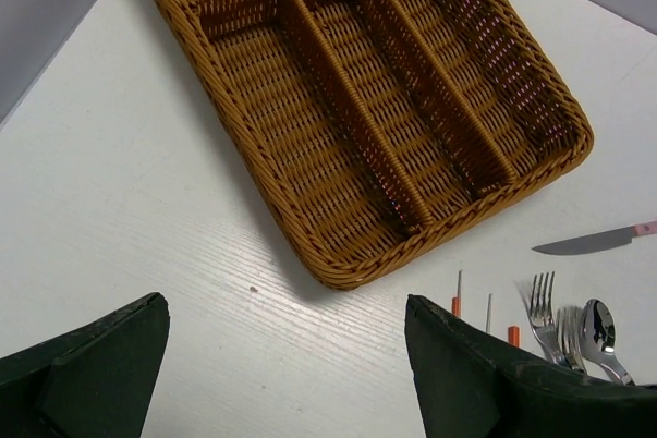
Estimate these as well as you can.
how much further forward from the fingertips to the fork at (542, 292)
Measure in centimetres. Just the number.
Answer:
14.9
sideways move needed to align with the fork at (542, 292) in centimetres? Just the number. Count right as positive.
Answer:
23.4
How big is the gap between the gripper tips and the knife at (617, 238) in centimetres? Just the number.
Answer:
43.6
